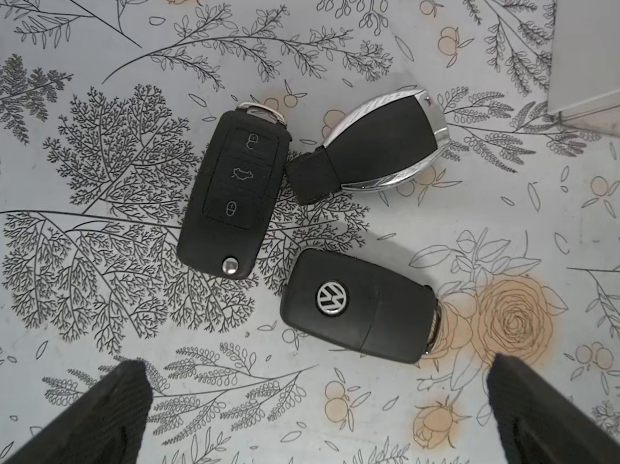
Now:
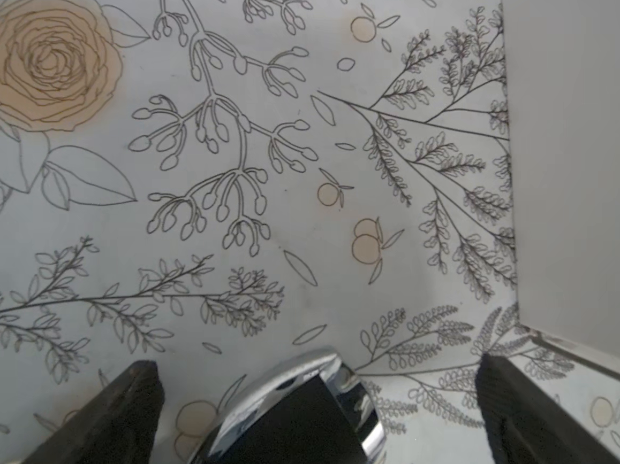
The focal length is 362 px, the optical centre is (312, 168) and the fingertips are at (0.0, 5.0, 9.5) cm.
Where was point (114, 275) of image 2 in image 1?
[296, 29]
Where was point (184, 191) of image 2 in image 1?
out of view
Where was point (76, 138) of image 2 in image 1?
out of view
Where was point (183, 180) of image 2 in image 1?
out of view
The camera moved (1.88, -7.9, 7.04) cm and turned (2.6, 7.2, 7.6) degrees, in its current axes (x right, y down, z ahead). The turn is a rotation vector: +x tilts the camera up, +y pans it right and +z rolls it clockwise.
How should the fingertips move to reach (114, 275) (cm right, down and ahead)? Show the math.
Match in image 1: (296, 29)
Lens distortion: small, but non-square pixels can throw off triangulation
Depth by eye ~ 10.1 cm
Right of the camera ~ -5.5 cm
Down from the camera ~ 2.8 cm
Offset = (right, down, depth) - fingertips = (-5.5, 2.8, 10.1) - (0.0, 5.0, 9.5) = (-5.5, -2.2, 0.6) cm
Would the fingertips close on that exact spot? no
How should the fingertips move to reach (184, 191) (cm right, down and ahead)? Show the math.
Match in image 1: out of view, so can't triangulate
Depth by eye ~ 10.8 cm
Right of the camera = (x - centre x) * depth / focal length = (184 - 312) * 10.8 / 362 = -3.8 cm
Down from the camera = (y - centre y) * depth / focal length = (191 - 168) * 10.8 / 362 = 0.7 cm
Offset = (right, down, depth) - fingertips = (-3.8, 0.7, 10.8) - (0.0, 5.0, 9.5) = (-3.8, -4.3, 1.3) cm
Would the fingertips close on that exact spot? no
